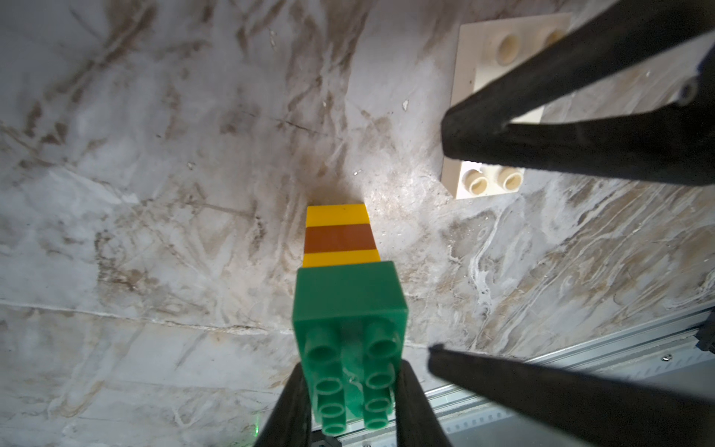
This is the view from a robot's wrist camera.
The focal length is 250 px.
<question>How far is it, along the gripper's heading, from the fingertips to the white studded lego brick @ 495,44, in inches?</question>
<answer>About 1.7 inches</answer>
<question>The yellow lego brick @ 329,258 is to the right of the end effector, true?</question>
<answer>No</answer>
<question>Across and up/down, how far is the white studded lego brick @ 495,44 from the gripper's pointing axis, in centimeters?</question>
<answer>Right 5.0 centimeters and up 10.4 centimeters</answer>
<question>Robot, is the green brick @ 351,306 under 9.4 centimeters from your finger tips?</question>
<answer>Yes</answer>
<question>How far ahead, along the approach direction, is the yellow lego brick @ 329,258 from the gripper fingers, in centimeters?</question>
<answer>About 2.5 centimeters</answer>
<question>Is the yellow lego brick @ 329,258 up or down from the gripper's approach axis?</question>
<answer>Up</answer>
